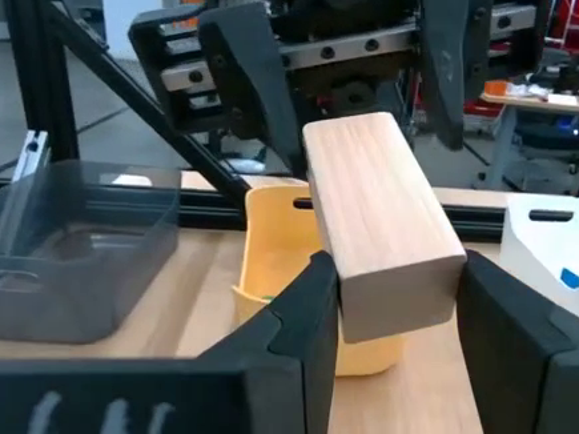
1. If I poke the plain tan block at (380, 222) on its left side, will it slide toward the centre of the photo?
no
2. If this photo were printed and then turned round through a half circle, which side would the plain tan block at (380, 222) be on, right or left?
left
